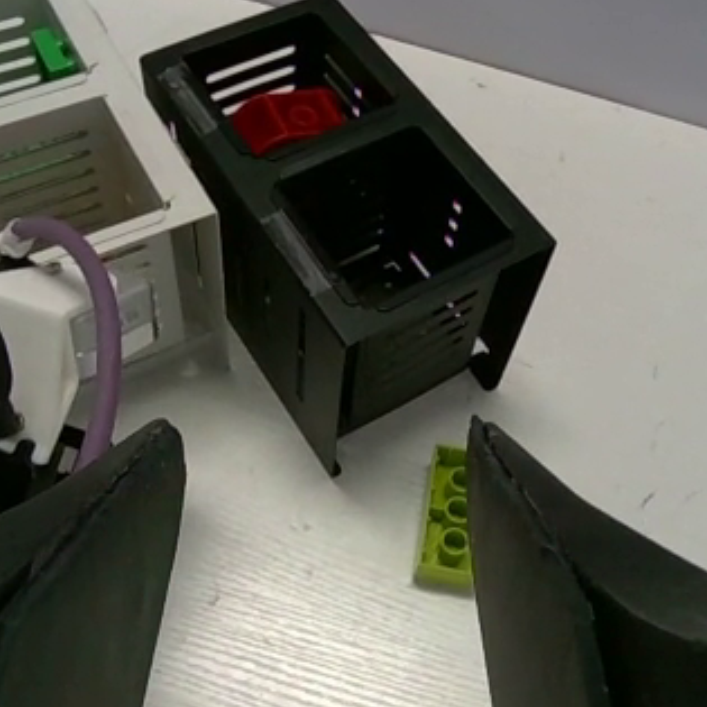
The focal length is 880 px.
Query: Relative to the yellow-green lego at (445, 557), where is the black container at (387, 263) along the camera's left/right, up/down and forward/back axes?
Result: 1 in to the left, 6 in up, 3 in forward
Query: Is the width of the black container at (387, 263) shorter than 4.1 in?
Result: no
